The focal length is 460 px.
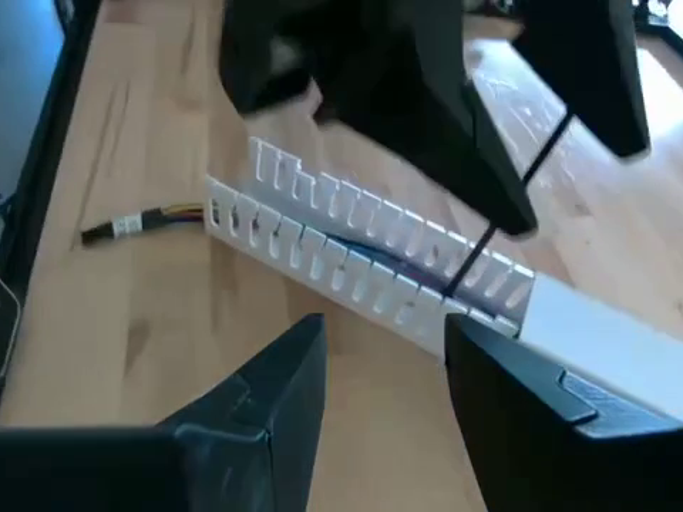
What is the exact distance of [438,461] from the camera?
23.4 centimetres

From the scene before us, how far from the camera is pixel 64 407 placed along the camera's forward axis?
21.8 cm

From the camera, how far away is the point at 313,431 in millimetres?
84

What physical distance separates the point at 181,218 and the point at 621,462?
0.940ft

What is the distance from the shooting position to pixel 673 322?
1.054 ft

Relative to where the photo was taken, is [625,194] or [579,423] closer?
[579,423]

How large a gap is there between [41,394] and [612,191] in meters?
0.440

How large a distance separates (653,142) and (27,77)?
0.571 meters

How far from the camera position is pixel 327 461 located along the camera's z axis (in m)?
0.225

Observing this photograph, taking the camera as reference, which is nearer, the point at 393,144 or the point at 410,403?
the point at 393,144

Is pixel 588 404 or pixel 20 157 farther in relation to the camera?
pixel 20 157

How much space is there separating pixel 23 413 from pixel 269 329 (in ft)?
0.399

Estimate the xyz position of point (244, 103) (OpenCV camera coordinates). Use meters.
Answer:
(-0.031, -0.049, 0.148)

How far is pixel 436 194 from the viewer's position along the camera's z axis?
14.01 inches

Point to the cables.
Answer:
[137,225]

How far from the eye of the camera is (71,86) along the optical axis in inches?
14.03

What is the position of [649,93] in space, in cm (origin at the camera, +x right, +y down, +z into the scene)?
(36.0, -19.0, 53.0)

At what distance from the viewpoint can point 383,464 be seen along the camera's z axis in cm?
22.8
